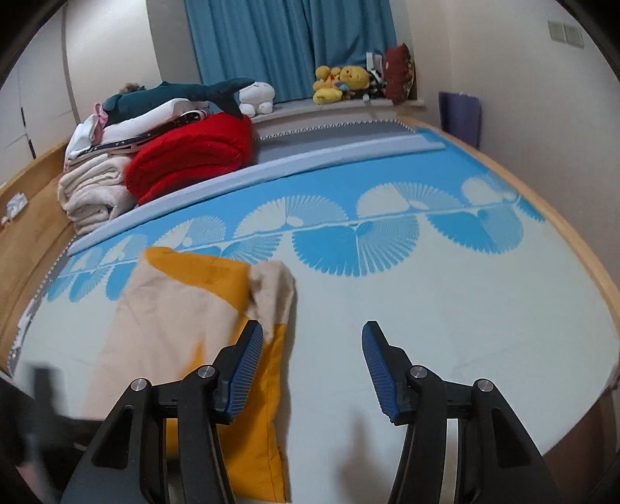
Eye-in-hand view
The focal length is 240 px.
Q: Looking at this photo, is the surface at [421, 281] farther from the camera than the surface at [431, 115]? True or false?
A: false
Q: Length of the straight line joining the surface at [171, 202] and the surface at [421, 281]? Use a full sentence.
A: The real-world distance between the surface at [171, 202] and the surface at [421, 281] is approximately 85.7cm.
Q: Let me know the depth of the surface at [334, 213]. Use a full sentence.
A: The surface at [334, 213] appears at a camera distance of 54.7cm.
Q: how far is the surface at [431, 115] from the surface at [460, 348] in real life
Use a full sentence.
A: The distance separating the surface at [460, 348] and the surface at [431, 115] is roughly 139.8cm.
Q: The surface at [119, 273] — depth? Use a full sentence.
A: The scene depth at the surface at [119, 273] is 54.3cm.
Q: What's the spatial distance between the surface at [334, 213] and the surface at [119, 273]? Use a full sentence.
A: Measured point to point, the surface at [334, 213] and the surface at [119, 273] are 64.3cm apart.
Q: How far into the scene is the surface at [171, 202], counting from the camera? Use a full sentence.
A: The camera sees the surface at [171, 202] at a depth of 77.5cm.
